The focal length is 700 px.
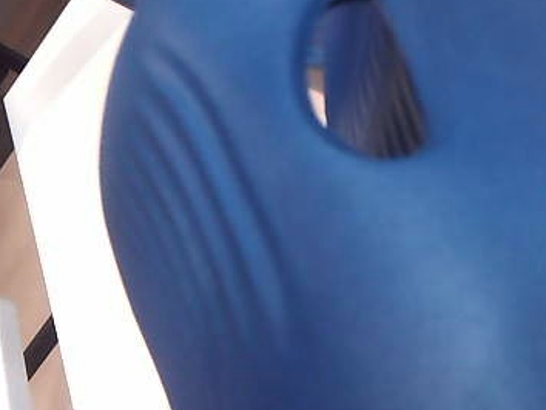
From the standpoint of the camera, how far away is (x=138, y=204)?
0.323 feet

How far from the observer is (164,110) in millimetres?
96

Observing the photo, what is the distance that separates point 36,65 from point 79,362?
43.6cm

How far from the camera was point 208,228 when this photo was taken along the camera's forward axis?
0.091 metres

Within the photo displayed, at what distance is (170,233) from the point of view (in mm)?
95

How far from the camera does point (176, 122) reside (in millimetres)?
95

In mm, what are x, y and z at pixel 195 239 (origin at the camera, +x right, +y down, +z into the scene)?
(-10, 5, 92)

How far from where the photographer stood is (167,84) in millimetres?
97

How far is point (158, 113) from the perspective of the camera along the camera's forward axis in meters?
0.096

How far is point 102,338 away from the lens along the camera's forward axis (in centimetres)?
46.7

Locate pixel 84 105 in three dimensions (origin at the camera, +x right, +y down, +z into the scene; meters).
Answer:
(-0.172, -0.091, 0.647)

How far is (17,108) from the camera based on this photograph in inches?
30.53

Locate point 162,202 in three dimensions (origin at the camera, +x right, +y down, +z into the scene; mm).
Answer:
(-15, 0, 95)

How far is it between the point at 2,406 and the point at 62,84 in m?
0.319
